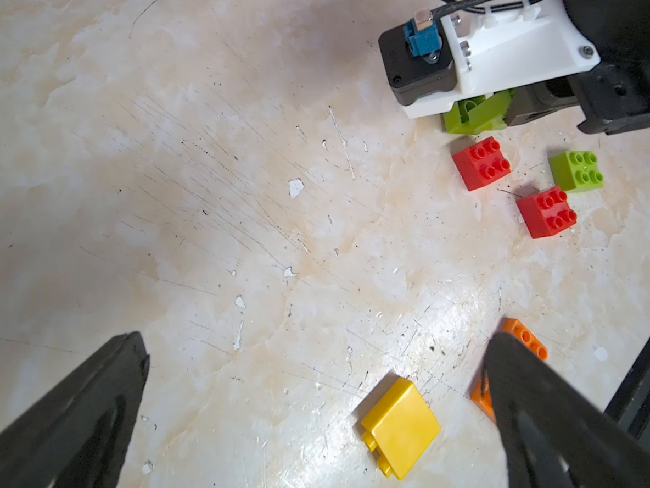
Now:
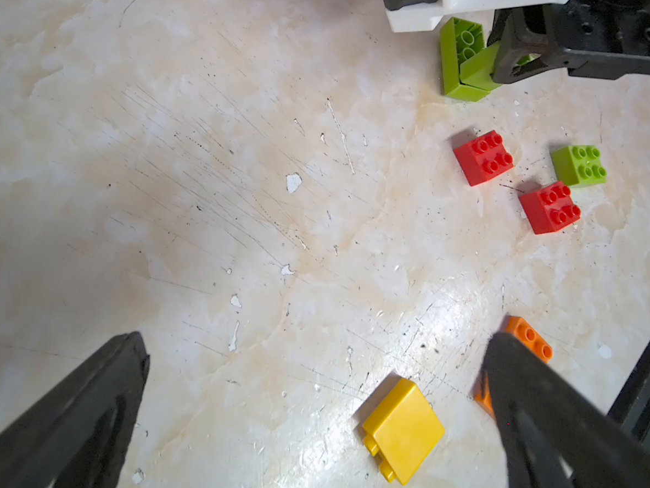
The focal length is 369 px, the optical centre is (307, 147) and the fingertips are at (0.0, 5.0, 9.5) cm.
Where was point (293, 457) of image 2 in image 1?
[295, 452]
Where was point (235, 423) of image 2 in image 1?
[239, 418]
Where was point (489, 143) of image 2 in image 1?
[487, 149]
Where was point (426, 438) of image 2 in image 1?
[423, 435]
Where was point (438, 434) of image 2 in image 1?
[434, 432]
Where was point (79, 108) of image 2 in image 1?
[92, 116]
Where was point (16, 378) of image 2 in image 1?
[33, 373]
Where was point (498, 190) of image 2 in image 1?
[496, 195]
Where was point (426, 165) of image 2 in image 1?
[425, 170]
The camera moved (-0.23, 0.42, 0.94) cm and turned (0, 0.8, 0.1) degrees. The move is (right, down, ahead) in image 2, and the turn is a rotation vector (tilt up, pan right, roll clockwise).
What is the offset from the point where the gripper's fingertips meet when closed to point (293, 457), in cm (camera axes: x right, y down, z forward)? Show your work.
Match in image 1: (295, 452)
Lens distortion: small
With the camera's turn undone = (295, 452) rotated by (0, -0.8, -0.1) degrees = (290, 452)
Shift in y = 452 - 457 = -5 px, too small to triangulate
Depth by eye ≈ 21.0 cm
Right of the camera ≈ -0.8 cm
Down from the camera ≈ 16.6 cm
Offset = (right, down, depth) - fingertips = (-0.8, 16.6, 21.0) - (0.0, 5.0, 9.5) = (-0.8, 11.6, 11.5) cm
Between the fingers? no
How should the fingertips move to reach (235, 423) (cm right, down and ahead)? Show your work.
Match in image 1: (239, 418)
Lens distortion: small
With the camera's turn undone = (239, 418) rotated by (0, -0.8, -0.1) degrees = (234, 419)
Shift in y = 419 - 423 = -4 px, too small to triangulate
Depth by eye ≈ 20.6 cm
Right of the camera ≈ -4.0 cm
Down from the camera ≈ 14.5 cm
Offset = (right, down, depth) - fingertips = (-4.0, 14.5, 20.6) - (0.0, 5.0, 9.5) = (-4.0, 9.5, 11.1) cm
Between the fingers? no
